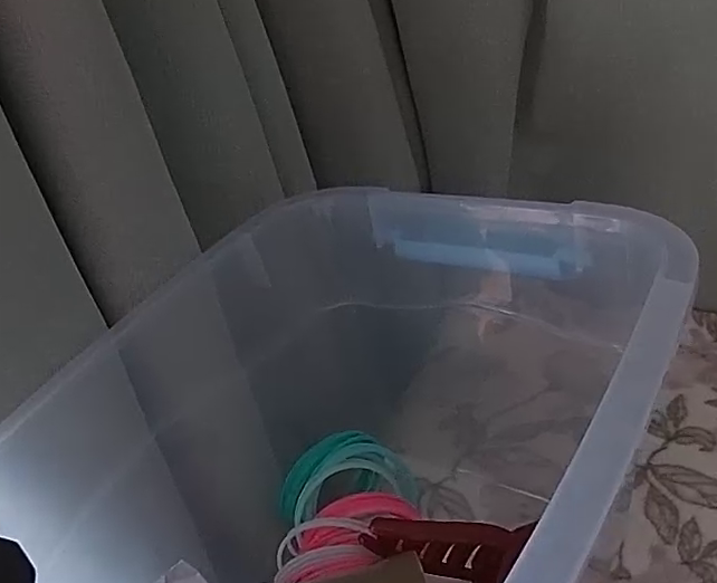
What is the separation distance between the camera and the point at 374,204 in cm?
32.8

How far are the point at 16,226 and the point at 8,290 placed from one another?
0.082 ft

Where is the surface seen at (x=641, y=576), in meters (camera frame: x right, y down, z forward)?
(0.144, 0.128, 0.296)

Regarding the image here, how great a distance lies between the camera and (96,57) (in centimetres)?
25.2

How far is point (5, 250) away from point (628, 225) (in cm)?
23.6

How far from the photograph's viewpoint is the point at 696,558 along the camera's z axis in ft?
0.97

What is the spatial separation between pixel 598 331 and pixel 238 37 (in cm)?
24.9

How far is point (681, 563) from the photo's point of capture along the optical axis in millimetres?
296

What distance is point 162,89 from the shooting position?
32.7cm

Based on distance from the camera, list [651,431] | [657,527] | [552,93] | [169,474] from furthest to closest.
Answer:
[552,93] → [651,431] → [657,527] → [169,474]

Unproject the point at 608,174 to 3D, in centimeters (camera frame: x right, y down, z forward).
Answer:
(16.8, -8.6, 44.1)

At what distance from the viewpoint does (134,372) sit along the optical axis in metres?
0.28

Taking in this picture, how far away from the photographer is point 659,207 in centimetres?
42.9

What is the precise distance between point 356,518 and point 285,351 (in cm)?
9.7

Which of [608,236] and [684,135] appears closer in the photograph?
[608,236]

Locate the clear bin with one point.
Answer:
(625, 413)

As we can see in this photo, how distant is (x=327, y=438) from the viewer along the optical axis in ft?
1.14

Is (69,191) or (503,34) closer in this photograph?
(69,191)
